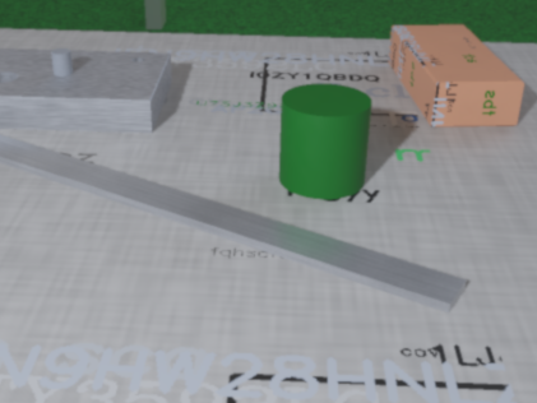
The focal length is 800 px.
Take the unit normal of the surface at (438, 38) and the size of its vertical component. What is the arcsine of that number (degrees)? 90
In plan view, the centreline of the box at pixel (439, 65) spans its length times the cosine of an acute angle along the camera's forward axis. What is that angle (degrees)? 6
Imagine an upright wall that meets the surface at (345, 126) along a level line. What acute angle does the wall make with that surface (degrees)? 0
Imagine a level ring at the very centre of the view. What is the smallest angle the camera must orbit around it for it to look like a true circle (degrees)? 61
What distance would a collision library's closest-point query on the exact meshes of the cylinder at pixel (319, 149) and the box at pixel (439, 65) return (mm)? 54
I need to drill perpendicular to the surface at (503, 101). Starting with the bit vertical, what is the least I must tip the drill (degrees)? 90
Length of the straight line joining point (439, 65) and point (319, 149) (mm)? 105
